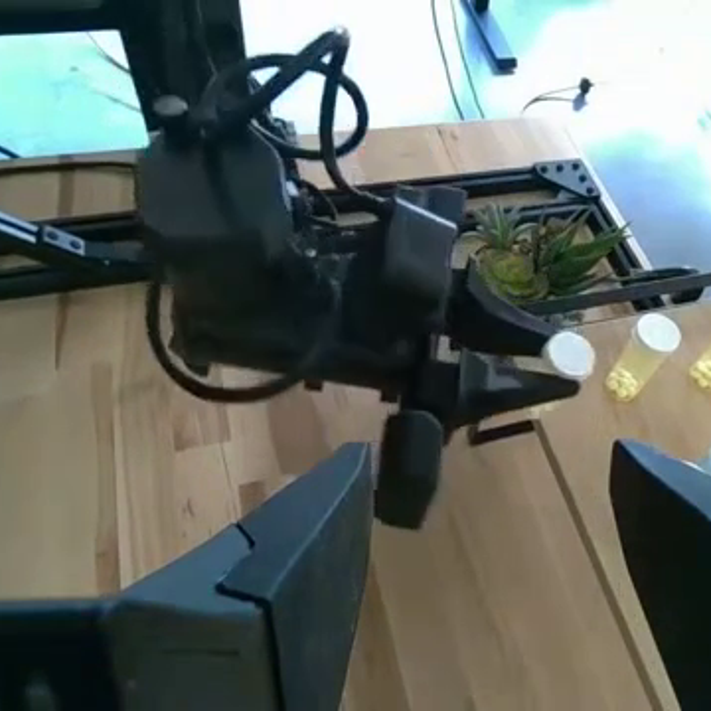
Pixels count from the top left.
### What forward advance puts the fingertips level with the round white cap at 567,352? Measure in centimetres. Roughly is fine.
25 centimetres.

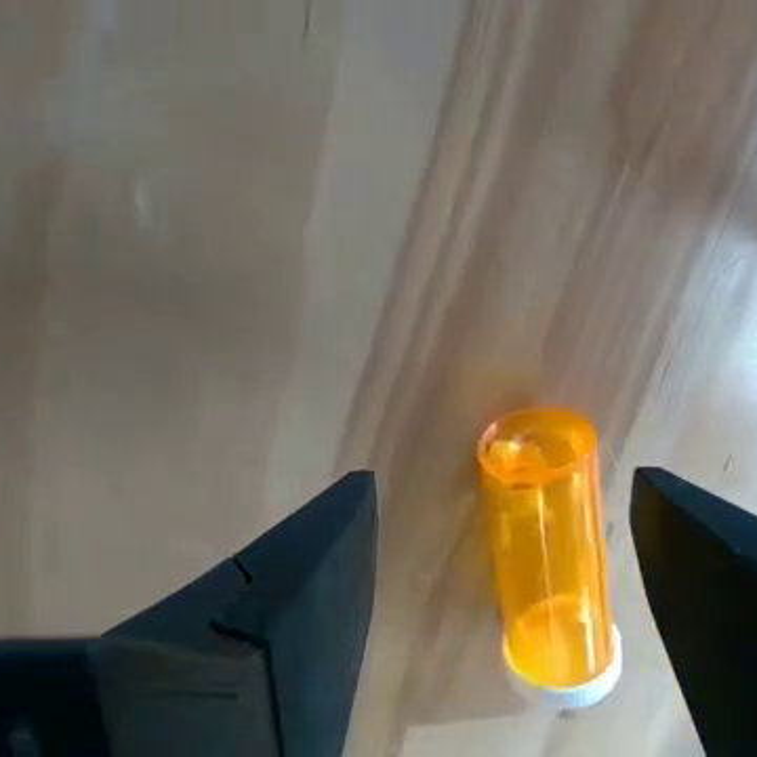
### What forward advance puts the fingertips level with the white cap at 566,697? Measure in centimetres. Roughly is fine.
2 centimetres.

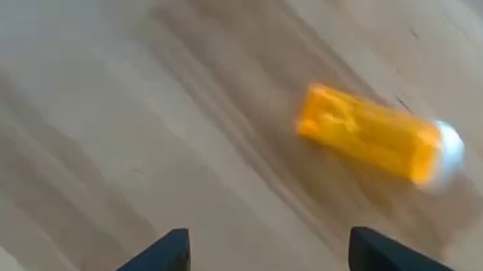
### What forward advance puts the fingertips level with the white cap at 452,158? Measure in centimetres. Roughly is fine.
8 centimetres.

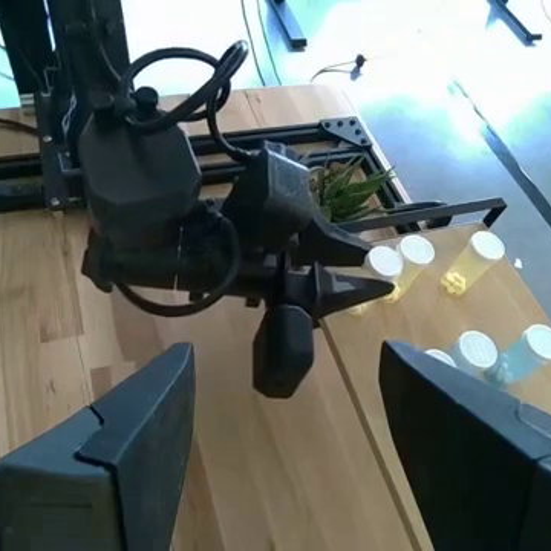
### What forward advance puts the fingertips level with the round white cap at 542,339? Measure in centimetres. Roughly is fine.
21 centimetres.

